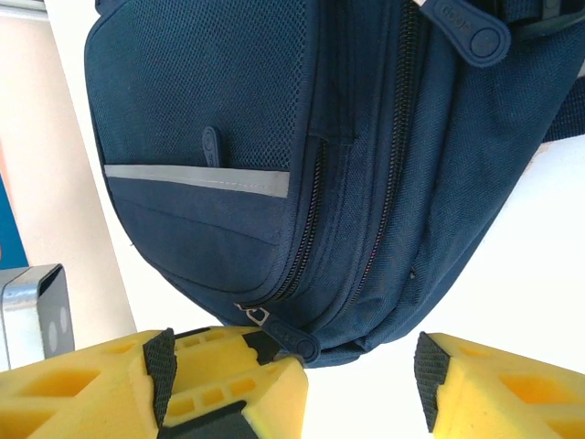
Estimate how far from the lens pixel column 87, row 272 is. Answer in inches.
Its depth is about 28.3 inches.
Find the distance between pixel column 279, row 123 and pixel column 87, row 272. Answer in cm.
It's about 72.4 centimeters.
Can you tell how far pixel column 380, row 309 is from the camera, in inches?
Roughly 6.6 inches.
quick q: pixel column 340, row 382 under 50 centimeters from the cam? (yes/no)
yes
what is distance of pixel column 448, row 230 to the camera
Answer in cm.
15.0 centimeters from the camera.
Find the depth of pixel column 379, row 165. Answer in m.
Its depth is about 0.140 meters.
